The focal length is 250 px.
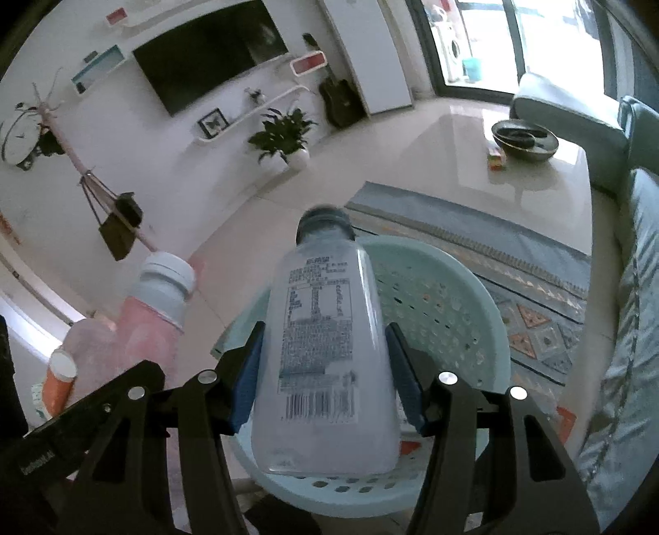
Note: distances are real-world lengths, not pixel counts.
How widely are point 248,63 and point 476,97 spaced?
215.7 cm

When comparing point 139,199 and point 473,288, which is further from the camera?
point 139,199

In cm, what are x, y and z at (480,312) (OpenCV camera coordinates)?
(12.3, 3.7, 17.9)

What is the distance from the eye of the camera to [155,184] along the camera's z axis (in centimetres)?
132.1

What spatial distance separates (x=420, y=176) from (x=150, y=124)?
1.609 metres

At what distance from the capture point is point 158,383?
9.4 centimetres

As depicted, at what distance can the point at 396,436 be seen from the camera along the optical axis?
3.11 inches

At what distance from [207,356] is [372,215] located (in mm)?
994

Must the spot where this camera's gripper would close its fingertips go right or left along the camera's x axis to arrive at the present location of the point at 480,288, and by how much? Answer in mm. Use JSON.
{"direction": "right", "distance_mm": 125}

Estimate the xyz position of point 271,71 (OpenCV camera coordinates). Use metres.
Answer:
(-0.454, -1.545, 1.518)

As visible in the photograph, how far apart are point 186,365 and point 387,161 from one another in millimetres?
1691

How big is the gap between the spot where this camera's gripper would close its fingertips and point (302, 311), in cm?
3.2

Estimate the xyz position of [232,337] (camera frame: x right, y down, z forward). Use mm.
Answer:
(-101, 73, 247)

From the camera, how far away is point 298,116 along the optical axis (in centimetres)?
158.2

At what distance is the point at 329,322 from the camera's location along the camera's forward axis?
0.328ft

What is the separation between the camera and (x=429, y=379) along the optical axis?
7.7 centimetres

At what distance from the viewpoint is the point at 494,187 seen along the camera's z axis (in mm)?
574

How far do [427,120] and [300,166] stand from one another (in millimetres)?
1133

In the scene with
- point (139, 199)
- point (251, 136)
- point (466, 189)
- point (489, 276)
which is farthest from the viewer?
point (251, 136)

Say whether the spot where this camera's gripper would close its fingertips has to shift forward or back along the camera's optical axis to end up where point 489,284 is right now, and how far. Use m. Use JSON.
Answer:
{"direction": "forward", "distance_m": 0.302}

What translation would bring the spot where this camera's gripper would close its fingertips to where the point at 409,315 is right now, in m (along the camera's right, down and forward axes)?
(0.089, 0.018, 0.145)

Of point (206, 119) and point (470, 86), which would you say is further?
point (470, 86)

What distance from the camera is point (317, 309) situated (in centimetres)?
10.5

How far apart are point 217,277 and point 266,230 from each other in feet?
1.352

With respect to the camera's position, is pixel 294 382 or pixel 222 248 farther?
pixel 222 248

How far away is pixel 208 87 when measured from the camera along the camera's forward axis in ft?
4.070

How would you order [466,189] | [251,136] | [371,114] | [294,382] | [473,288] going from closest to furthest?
[294,382], [473,288], [466,189], [251,136], [371,114]
